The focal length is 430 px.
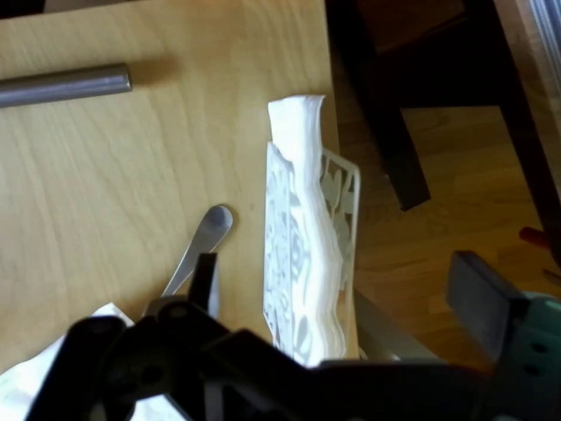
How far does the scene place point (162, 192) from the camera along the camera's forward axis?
35.8 cm

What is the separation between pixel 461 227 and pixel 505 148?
24.0 cm

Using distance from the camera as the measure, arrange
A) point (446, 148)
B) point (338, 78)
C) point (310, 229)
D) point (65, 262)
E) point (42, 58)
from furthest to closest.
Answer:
point (446, 148), point (338, 78), point (65, 262), point (42, 58), point (310, 229)

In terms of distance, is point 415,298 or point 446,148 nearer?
point 446,148

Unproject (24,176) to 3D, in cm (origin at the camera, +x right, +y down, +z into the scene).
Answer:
(-21.1, -2.8, 34.3)

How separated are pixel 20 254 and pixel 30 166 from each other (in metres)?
0.08

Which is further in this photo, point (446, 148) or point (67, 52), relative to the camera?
point (446, 148)

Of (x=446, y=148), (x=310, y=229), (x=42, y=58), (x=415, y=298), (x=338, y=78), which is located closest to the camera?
(x=310, y=229)

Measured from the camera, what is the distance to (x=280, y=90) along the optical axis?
0.35m

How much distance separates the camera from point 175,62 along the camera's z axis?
1.106ft

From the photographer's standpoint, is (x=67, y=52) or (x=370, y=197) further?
(x=370, y=197)

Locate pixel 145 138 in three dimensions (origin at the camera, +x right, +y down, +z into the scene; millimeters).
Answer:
(-111, -59, 347)

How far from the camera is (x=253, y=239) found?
0.38 meters

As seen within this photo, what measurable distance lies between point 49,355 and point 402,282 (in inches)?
41.67

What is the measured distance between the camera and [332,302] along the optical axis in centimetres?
22.2

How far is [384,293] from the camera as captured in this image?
49.35 inches

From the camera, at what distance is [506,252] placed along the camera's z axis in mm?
1262

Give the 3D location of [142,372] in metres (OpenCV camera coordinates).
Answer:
(-0.036, 0.043, 0.110)

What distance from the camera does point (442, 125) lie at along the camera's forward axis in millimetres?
1161

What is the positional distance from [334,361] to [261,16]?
30.4 centimetres

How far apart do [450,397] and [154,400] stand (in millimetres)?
342

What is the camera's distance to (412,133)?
1.16 meters

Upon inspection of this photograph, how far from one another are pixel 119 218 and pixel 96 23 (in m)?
0.16
